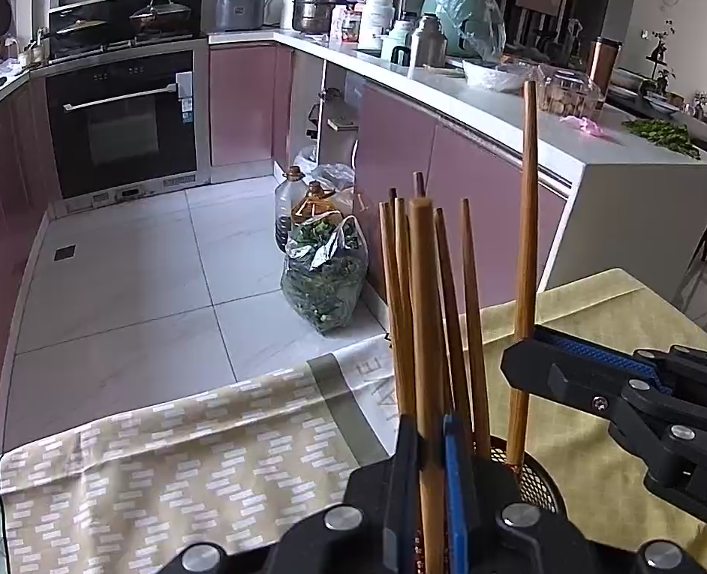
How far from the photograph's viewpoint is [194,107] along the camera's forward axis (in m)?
2.092

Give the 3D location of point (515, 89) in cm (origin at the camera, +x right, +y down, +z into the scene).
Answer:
(37.3, -48.1, 98.9)

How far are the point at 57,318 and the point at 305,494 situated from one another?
1.616 meters

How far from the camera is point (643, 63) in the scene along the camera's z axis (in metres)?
3.614

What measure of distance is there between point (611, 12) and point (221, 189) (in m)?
3.869

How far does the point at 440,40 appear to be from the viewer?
121.4 cm

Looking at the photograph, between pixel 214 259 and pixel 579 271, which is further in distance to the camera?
pixel 214 259

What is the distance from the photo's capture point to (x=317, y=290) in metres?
1.418

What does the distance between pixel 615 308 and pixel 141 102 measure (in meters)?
2.207

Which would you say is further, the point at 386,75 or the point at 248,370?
the point at 248,370

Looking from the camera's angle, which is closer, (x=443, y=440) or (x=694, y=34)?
(x=443, y=440)

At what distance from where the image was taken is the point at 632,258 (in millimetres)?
832

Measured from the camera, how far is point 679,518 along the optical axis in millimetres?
249

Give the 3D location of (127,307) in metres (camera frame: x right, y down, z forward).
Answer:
(-0.835, 0.064, 1.551)

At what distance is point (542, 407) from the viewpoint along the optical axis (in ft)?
1.130

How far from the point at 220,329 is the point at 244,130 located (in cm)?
125.5

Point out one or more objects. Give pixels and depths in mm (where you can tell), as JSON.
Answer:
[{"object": "chopstick", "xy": [424, 349]}, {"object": "patterned cloth", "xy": [140, 498], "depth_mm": 264}]

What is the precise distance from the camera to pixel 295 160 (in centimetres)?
198.6
